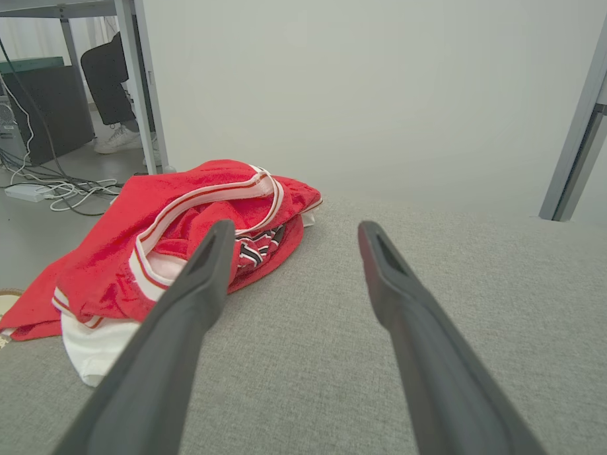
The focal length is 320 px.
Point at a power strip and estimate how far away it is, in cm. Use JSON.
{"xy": [24, 191], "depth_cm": 147.5}
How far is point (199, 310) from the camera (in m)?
0.076
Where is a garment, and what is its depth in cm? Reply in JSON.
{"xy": [91, 297], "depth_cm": 24.0}
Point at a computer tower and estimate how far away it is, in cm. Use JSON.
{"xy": [50, 82], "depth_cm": 159.9}
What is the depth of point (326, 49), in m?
0.699
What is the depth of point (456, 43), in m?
0.617
